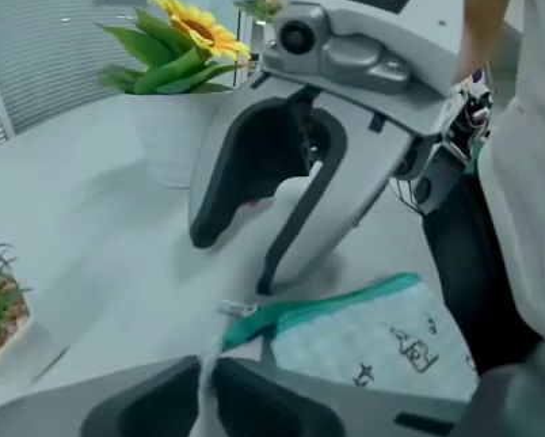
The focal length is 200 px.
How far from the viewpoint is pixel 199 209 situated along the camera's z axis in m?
0.111

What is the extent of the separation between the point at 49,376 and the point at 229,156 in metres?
0.169

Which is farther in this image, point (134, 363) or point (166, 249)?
point (166, 249)

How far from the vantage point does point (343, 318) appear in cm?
10.8

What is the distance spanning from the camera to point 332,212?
0.092 metres

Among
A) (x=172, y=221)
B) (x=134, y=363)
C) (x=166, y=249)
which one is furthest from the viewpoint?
(x=172, y=221)

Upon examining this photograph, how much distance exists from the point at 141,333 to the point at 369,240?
21.9 centimetres

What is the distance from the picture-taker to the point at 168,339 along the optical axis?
9.2 centimetres

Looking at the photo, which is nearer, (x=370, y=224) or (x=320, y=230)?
(x=320, y=230)

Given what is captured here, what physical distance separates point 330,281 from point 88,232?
0.210 m

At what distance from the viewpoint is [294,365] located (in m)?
0.097

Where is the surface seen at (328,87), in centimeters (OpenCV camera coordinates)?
(3.2, -6.8, 10.5)

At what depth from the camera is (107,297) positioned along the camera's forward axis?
9.7cm

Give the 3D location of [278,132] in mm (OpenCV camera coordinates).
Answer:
(6, -55, 134)

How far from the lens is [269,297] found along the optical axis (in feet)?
0.440

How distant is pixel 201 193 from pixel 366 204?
8.4cm

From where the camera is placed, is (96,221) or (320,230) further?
(96,221)

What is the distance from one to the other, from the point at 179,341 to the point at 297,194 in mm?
197

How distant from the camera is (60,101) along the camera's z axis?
530mm

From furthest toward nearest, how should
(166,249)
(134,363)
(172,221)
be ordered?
(172,221), (166,249), (134,363)

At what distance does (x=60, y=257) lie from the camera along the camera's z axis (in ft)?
0.344

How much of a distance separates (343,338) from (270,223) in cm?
12.0

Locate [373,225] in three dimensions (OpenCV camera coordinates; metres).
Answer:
(0.116, 0.006, 0.238)
